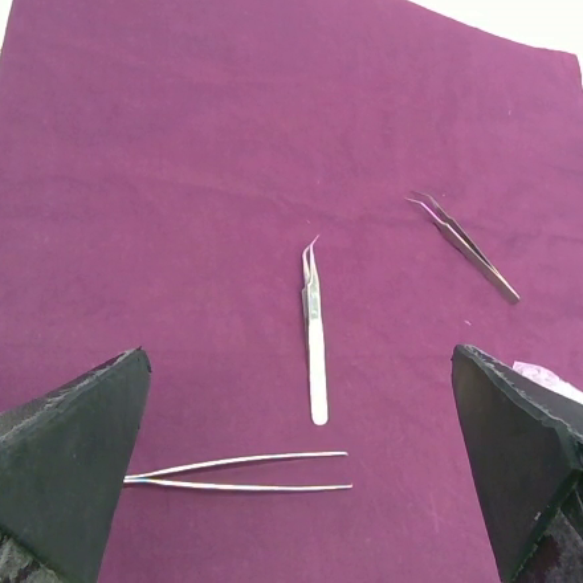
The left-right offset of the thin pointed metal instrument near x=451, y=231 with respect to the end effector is 4.1 in right.
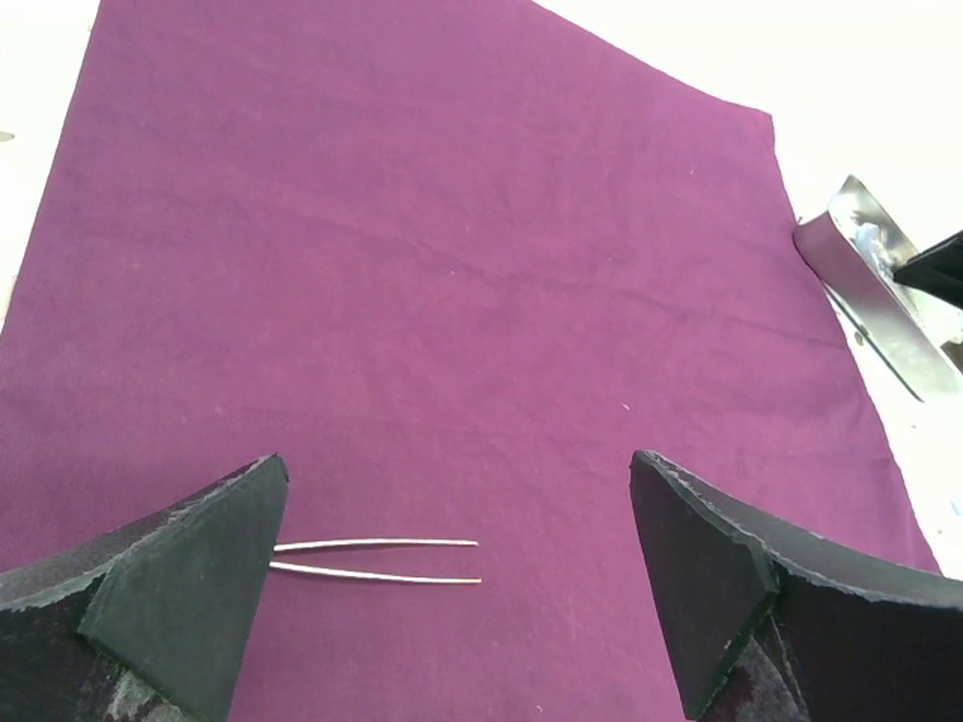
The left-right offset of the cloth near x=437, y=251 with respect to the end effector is 0.9 in left.
